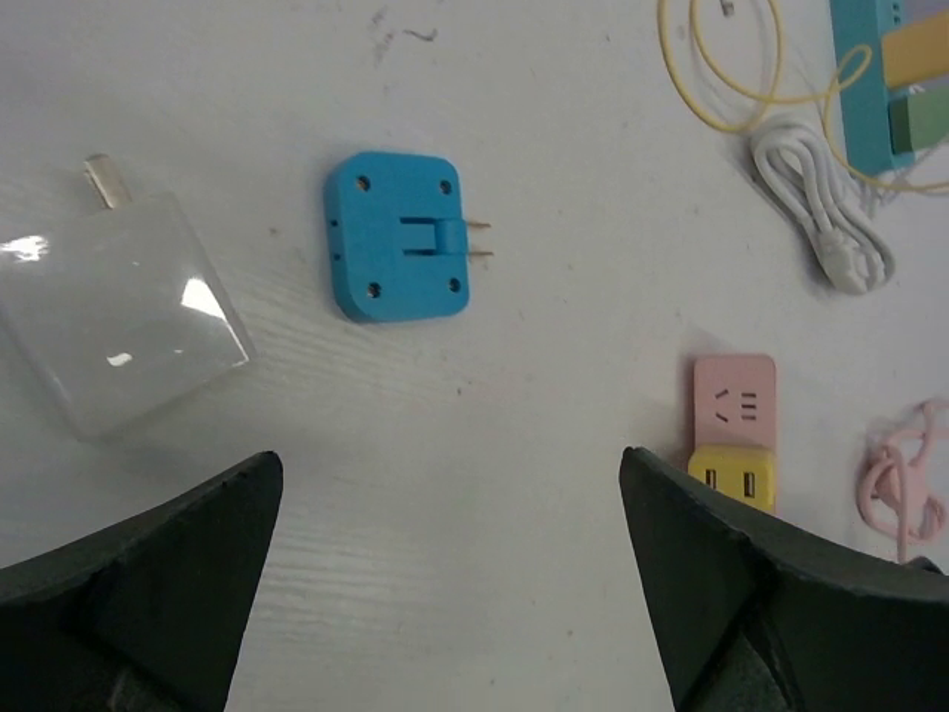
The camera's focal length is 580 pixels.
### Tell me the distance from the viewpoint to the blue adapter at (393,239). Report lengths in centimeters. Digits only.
22.1

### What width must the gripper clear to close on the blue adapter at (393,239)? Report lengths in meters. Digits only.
0.058

